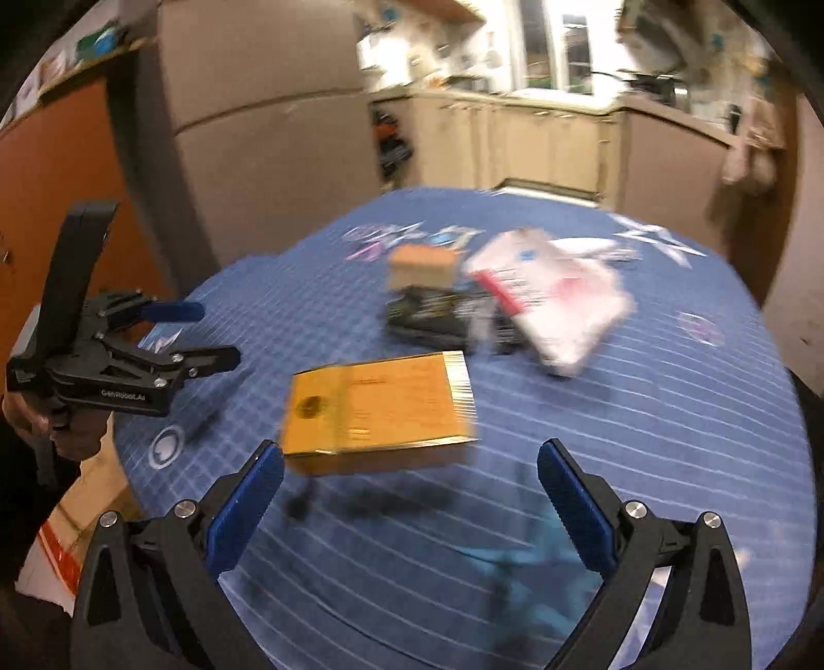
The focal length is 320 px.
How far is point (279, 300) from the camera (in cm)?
28.9
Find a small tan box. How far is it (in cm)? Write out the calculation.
Position in the image: (423, 266)
Endpoints: (389, 267), (460, 264)
Apparent size = sqrt((460 - 389)^2 + (267 - 264)^2) = 71 px
Actual size ≈ 5.4 cm
Depth = focal length * actual size / apparent size = 320 * 5.4 / 71 = 24.3 cm
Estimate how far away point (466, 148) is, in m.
1.508
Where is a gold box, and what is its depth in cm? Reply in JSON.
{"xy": [381, 407], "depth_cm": 15.2}
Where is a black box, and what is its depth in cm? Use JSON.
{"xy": [438, 315], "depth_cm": 21.1}
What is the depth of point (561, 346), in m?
0.166
